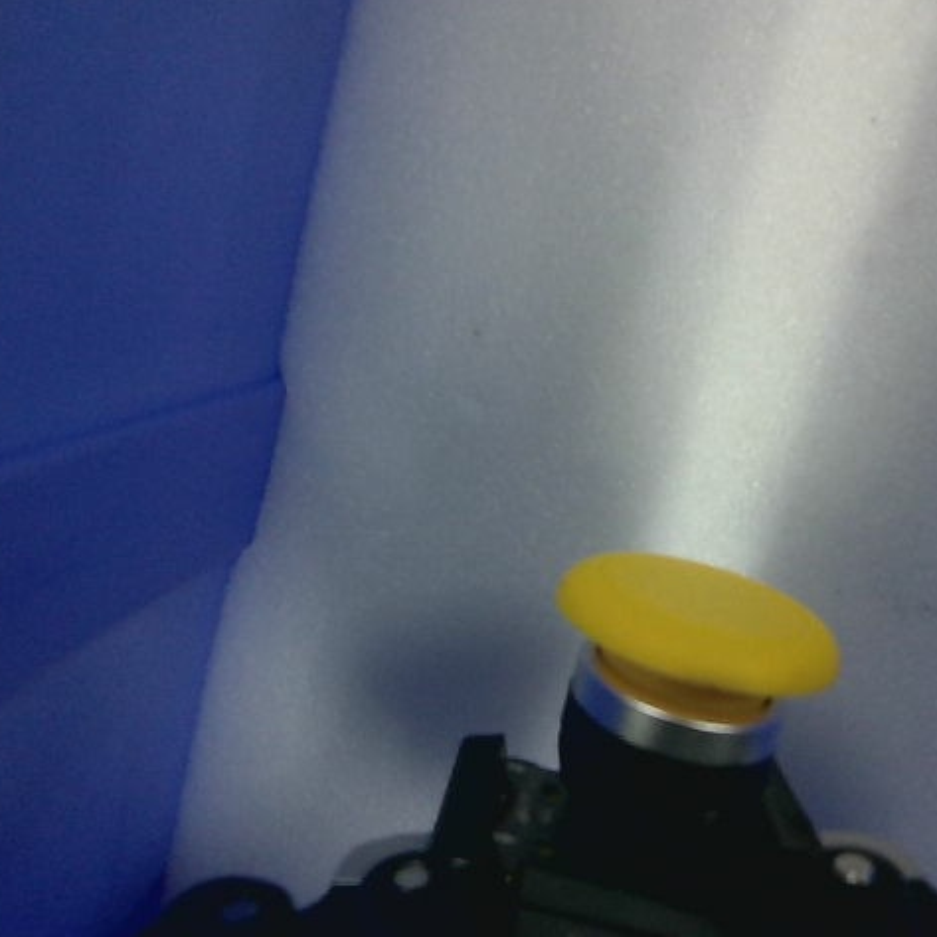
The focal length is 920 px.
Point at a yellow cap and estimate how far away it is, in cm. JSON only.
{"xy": [700, 625], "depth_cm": 14.5}
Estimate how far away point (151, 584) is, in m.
0.15
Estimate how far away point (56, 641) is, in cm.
12.6
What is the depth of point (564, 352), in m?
0.17
